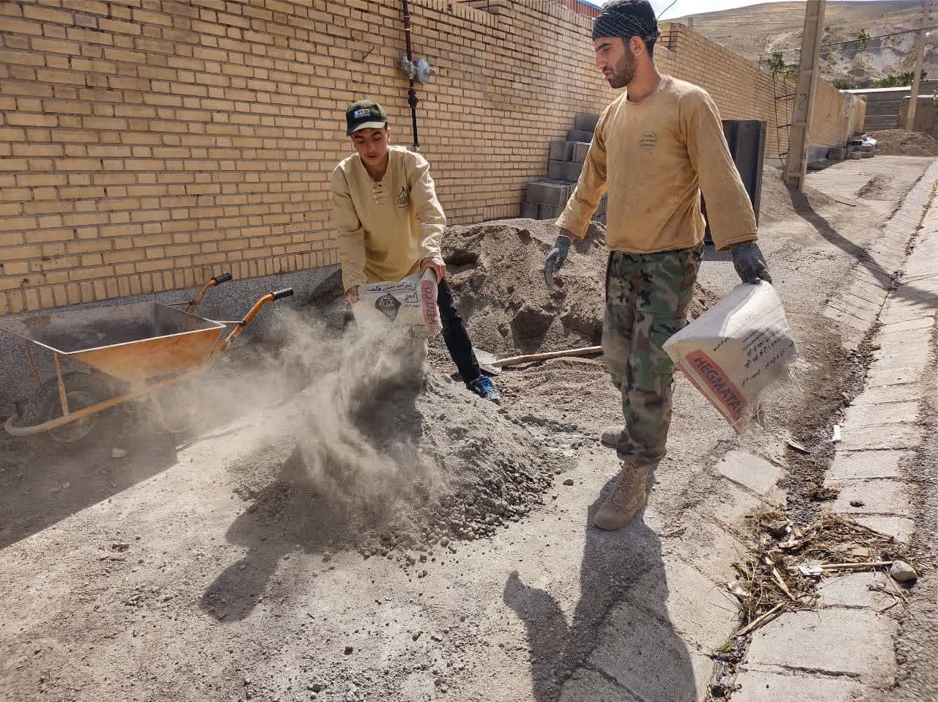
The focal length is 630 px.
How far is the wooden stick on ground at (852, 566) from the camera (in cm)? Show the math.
Opposite edges: (820, 567), (891, 564)
Real size ≈ 30.3 cm
Size in pixels = √((891 - 820)² + (567 - 564)²) = 71 px
Depth = focal length × real size / size in pixels = 630 × 30.3 / 71 = 268.9 cm
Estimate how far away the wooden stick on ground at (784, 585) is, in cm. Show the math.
Opposite edges: (772, 568), (793, 602)
Real size ≈ 17.2 cm
Size in pixels = √((793 - 772)² + (602 - 568)²) = 40 px
Depth = focal length × real size / size in pixels = 630 × 17.2 / 40 = 270.9 cm
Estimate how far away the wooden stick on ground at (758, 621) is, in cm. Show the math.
Opposite edges: (736, 636), (787, 604)
Real size ≈ 24.0 cm
Size in pixels = √((787 - 736)² + (636 - 604)²) = 60 px
Depth = focal length × real size / size in pixels = 630 × 24.0 / 60 = 252.0 cm
